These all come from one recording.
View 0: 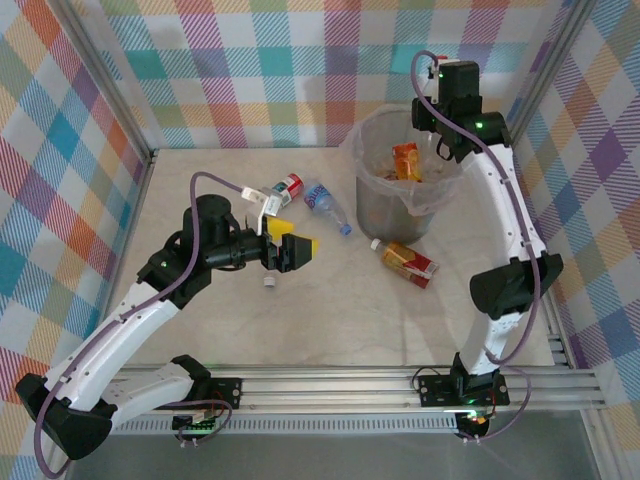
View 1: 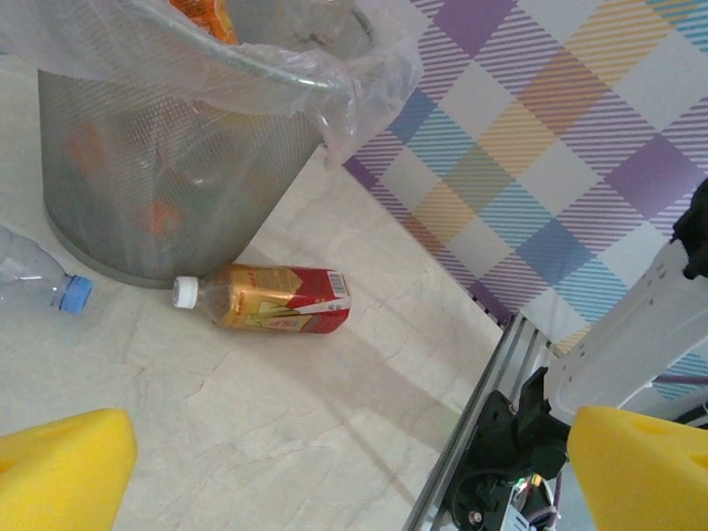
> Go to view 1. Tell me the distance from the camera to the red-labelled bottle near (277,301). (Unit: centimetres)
43.6
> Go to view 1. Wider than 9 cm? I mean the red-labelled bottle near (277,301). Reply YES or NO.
NO
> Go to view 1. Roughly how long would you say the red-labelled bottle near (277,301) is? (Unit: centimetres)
18.0
